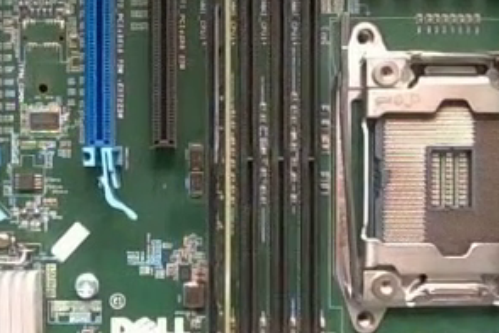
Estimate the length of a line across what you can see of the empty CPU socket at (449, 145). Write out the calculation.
Physical size ≈ 8.3 cm
Edges: (449, 56), (449, 306)
Size in pixels = 306 - 56 = 250 px
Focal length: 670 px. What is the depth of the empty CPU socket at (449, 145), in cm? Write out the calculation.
Depth = focal length * physical size / size in pixels = 670 * 8.3 / 250 = 22.2 cm
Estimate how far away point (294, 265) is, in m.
0.221
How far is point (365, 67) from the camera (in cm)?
21.9
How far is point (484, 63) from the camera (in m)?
0.222
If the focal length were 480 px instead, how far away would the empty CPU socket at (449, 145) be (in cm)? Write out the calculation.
Depth = focal length * physical size / size in pixels = 480 * 8.3 / 250 = 15.9 cm
